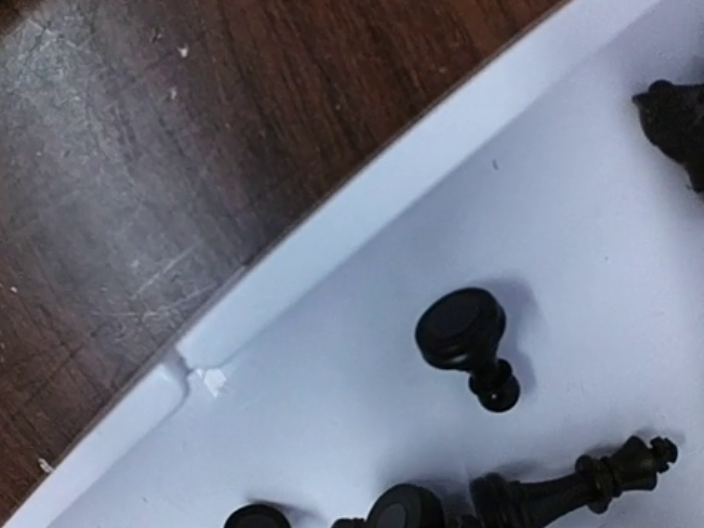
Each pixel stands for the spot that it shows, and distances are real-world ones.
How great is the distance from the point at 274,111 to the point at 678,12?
78mm

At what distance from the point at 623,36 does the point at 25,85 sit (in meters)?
0.12

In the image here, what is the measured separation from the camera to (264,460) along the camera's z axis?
10.2cm

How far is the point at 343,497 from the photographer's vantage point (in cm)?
10.3

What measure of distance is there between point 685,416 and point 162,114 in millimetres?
128

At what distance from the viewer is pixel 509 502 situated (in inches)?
3.70

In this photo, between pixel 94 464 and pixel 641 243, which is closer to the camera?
pixel 94 464

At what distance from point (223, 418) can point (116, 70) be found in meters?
0.07

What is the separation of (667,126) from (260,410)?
0.10 metres

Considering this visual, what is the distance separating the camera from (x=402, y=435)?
0.10 meters

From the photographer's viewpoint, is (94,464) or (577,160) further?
(577,160)

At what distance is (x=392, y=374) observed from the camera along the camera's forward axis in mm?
95

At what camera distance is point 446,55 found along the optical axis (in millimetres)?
82

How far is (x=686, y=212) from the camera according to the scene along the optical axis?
0.269 ft

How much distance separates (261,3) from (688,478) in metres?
0.14

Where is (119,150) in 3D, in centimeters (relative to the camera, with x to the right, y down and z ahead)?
(-4.6, -2.2, 9.0)

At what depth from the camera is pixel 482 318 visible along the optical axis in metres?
0.08

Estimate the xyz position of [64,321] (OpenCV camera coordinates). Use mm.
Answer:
(-65, 12, 100)

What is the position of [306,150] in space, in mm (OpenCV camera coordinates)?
(-8, -20, 88)

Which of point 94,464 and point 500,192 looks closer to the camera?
point 94,464

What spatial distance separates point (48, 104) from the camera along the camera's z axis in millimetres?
88
